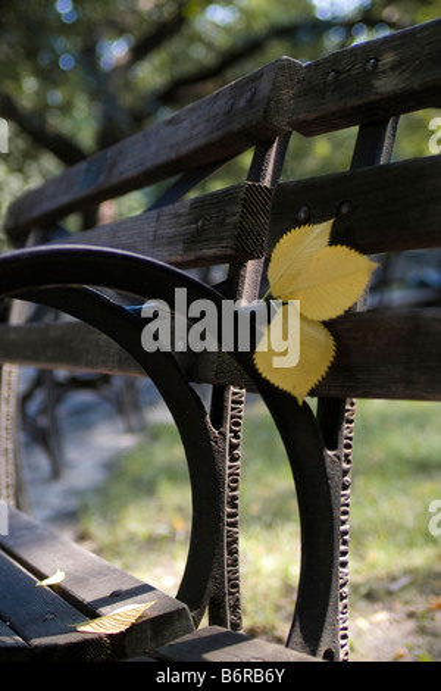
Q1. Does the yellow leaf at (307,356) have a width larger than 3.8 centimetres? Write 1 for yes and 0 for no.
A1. 1

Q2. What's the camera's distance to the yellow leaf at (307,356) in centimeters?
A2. 108.0

